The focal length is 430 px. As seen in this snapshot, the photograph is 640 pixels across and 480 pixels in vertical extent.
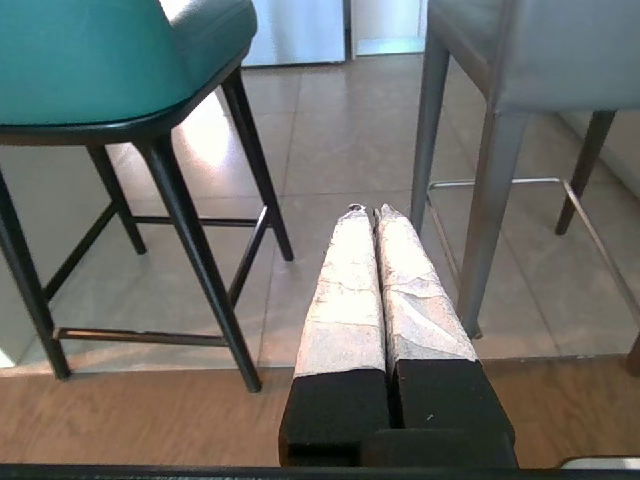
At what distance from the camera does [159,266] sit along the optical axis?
1109 millimetres

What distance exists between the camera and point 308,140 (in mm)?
1580

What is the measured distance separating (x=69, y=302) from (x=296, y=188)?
2.238 feet

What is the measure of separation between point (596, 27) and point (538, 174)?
97.7 cm

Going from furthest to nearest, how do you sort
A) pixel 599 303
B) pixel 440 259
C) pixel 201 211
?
pixel 201 211 > pixel 440 259 > pixel 599 303

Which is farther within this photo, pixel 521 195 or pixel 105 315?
pixel 521 195

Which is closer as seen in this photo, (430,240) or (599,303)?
(599,303)

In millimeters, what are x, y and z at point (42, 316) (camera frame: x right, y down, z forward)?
(-487, 134, 767)

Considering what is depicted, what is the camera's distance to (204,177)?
143.3 cm

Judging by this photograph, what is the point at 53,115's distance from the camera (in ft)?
1.546

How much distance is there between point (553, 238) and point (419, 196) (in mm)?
384

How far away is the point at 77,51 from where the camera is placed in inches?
16.41

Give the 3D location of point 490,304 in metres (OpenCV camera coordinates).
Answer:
(0.380, 0.143, 0.943)

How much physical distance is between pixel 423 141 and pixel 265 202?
1.202ft

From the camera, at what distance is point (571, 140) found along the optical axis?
4.757 feet

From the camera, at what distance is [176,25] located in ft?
1.649

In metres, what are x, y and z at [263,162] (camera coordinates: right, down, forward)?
(-0.114, -0.158, 0.887)

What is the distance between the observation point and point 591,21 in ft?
1.378

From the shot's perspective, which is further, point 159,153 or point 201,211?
point 201,211

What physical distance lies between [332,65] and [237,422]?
1.830 m

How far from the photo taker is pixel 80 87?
44.5cm

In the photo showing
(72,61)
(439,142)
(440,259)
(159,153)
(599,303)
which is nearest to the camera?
(72,61)

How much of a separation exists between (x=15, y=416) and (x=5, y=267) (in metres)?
0.289
